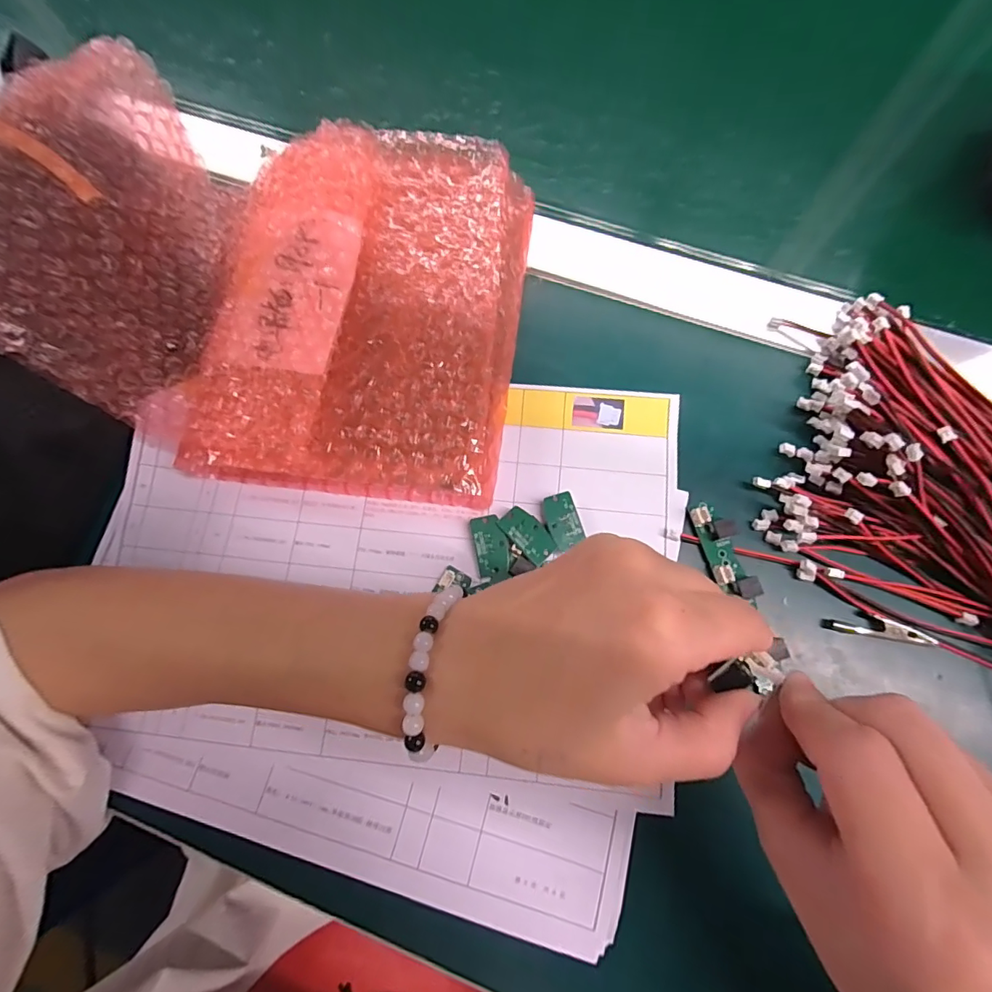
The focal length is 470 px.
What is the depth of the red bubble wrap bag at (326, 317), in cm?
26.4
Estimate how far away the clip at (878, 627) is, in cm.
23.2
